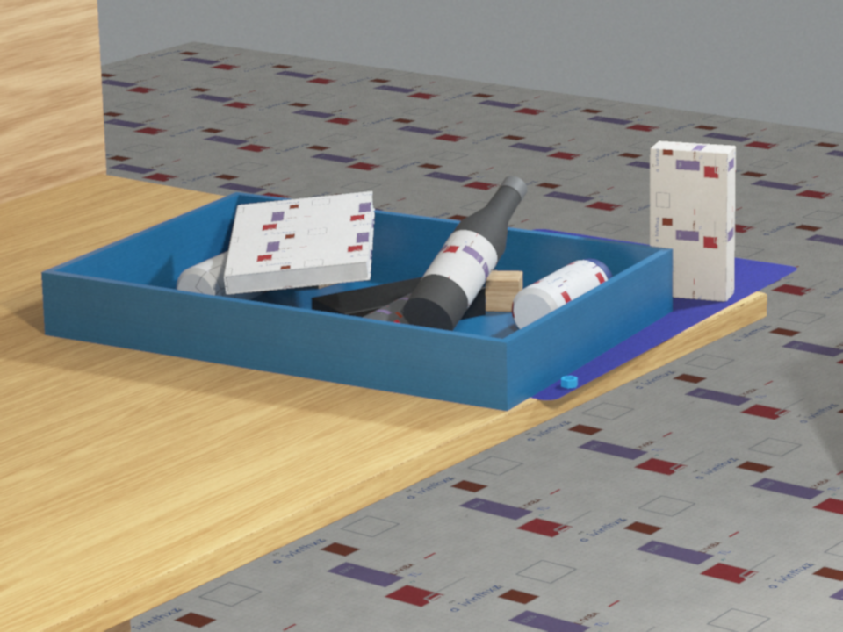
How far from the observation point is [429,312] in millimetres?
3171

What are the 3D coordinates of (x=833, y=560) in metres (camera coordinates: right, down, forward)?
(0.724, 0.430, 5.118)

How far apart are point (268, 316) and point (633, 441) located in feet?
8.709

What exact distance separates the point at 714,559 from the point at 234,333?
6.941 ft

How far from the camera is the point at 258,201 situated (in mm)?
3606

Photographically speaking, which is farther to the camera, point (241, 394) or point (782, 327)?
point (782, 327)

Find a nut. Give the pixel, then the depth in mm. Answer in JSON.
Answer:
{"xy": [569, 382], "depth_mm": 3100}

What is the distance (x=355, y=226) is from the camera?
3386 mm

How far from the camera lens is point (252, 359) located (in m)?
3.183

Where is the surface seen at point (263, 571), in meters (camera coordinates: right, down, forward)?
(-0.277, 0.450, 5.121)

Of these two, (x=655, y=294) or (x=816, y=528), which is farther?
(x=816, y=528)

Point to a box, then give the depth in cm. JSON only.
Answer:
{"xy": [695, 216], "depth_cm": 337.8}

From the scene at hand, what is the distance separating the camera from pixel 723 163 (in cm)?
334.8

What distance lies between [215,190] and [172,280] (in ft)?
13.781

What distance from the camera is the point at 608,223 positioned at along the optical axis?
7306mm

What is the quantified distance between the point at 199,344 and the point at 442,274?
28.0 cm

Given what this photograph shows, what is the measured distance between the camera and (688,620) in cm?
487.6

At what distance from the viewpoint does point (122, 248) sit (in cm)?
341.7

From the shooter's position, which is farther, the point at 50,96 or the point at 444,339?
the point at 50,96
